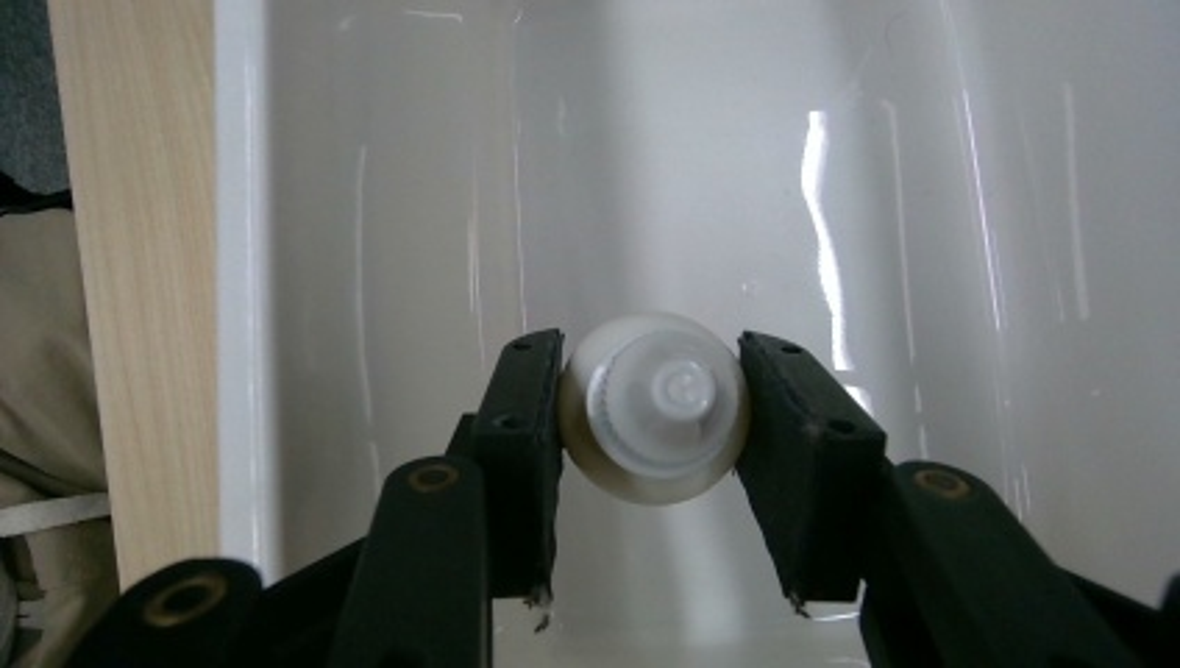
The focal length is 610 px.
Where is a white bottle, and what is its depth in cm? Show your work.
Location: (652, 407)
Edge pixels: (654, 315), (654, 502)
Span in the image = 502 − 315 = 187 px
True span ≈ 2.8 cm
Depth = focal length × true span / span in the image = 610 × 2.8 / 187 = 9.1 cm
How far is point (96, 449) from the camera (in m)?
0.300
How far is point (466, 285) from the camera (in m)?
0.208
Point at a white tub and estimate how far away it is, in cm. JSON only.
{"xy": [858, 176], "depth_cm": 19.8}
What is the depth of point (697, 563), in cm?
19.3
